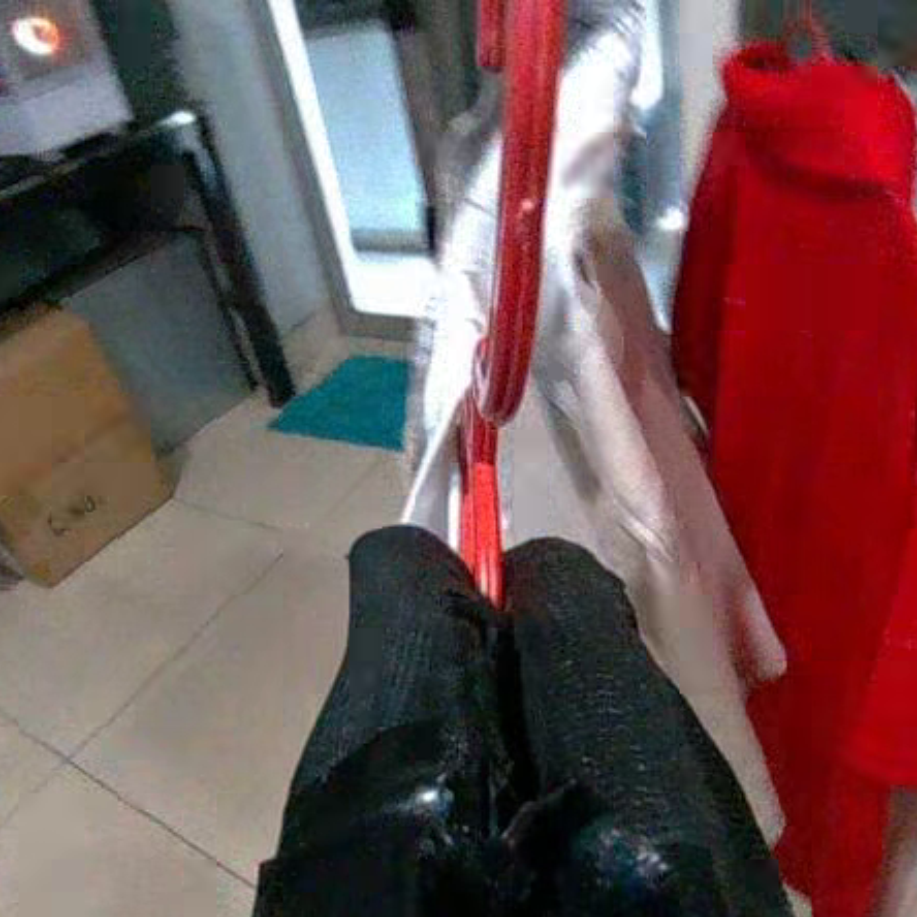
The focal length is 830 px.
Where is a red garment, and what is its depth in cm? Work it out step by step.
Position in the image: (816, 356)
Opposite edges: (756, 46), (905, 785)
Size in the image = sqrt((905 - 756)**2 + (785 - 46)**2) = 754 px
True size ~ 37.3 cm
Depth = focal length * true size / size in the image = 830 * 37.3 / 754 = 41.1 cm
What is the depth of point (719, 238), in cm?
49.9
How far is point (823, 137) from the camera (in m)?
0.364
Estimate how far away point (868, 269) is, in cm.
34.5
